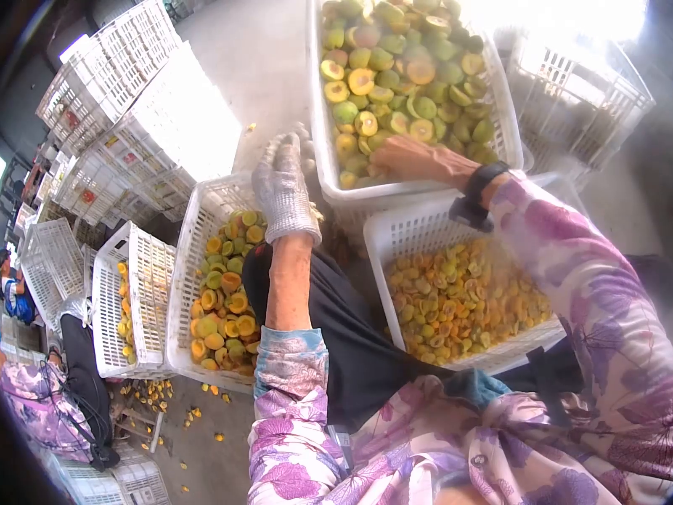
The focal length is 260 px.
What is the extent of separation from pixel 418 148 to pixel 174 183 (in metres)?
0.821

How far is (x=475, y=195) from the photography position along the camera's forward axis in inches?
11.61

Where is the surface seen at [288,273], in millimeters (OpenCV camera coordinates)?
(-49, 21, 261)

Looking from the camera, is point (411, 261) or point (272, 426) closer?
point (272, 426)

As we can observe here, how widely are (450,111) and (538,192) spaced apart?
0.281 m

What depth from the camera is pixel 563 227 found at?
185 millimetres

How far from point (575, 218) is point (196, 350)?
0.761 metres

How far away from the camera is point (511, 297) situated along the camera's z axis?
0.582m

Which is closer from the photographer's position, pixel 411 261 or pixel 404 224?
pixel 404 224

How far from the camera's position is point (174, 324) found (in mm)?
545

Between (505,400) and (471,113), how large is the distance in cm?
49.5

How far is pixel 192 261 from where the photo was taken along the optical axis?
2.047 ft

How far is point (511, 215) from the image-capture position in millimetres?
249

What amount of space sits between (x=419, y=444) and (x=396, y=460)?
33 mm

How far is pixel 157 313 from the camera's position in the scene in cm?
67.8

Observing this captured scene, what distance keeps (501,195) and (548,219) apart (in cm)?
6.9

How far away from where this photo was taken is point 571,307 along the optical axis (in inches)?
6.32

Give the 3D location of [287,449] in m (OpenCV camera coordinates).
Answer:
(-0.056, 0.196, 0.201)

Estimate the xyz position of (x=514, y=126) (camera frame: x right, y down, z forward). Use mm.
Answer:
(300, -217, 327)

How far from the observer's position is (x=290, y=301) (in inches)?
10.42
